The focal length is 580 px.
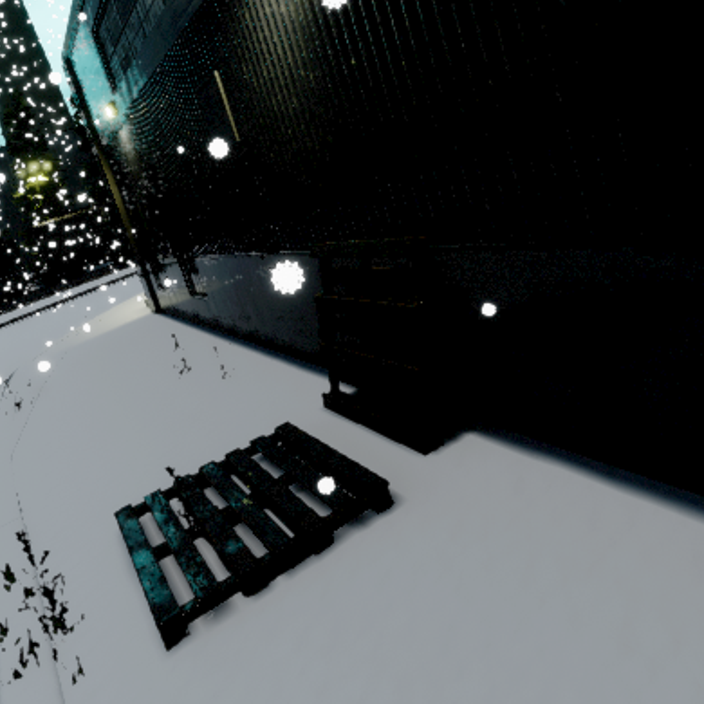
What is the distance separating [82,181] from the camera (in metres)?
51.6

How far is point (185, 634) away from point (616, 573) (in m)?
2.75

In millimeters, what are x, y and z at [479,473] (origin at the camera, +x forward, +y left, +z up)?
(4967, -994, -943)

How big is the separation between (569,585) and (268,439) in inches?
130

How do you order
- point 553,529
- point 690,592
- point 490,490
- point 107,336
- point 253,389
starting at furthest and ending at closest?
point 107,336 > point 253,389 > point 490,490 > point 553,529 > point 690,592

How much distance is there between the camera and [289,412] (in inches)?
285

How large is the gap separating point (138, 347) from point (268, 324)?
17.1ft

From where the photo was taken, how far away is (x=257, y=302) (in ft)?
31.6

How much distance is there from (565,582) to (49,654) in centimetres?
354

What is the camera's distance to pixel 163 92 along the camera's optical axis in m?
9.40

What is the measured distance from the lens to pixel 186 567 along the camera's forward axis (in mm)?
4517

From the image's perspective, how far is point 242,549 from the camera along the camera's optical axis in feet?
14.9

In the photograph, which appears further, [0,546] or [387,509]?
[0,546]

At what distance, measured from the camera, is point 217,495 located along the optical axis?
19.1 ft

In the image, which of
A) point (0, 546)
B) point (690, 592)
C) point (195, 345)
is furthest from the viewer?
point (195, 345)

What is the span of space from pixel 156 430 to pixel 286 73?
500 centimetres

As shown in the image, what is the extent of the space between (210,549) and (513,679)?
2.64m

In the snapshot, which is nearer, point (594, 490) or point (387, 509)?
point (594, 490)

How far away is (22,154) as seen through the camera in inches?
1724

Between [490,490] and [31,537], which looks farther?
[31,537]

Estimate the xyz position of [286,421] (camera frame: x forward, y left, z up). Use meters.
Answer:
(7.01, 0.81, -0.79)

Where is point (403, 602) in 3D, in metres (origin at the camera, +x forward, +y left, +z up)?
(3.93, -0.29, -1.53)

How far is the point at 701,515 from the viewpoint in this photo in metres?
3.94
